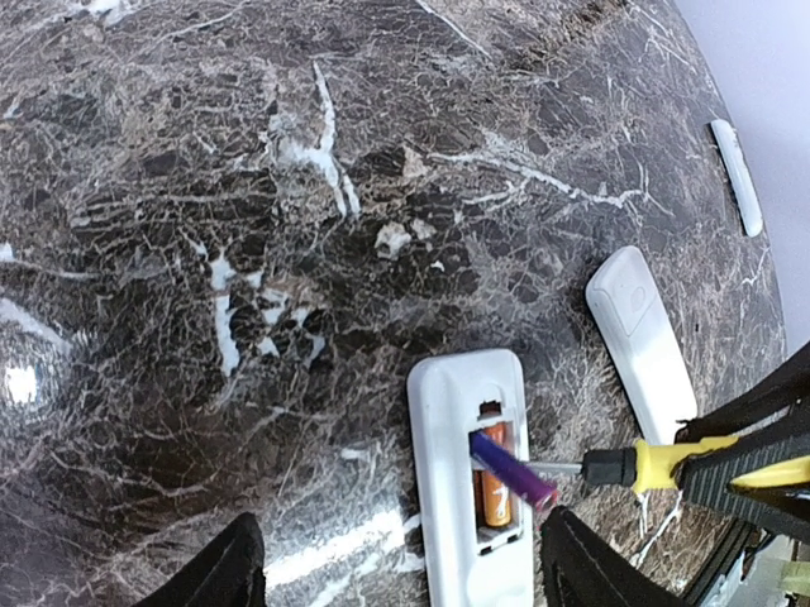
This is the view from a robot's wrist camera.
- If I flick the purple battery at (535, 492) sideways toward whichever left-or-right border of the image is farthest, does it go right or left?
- left
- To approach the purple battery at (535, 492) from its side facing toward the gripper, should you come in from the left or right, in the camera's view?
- left
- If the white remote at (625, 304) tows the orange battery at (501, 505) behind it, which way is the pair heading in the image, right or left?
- right
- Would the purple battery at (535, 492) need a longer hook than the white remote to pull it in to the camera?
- no
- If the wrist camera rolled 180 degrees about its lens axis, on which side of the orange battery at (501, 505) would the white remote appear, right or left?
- left
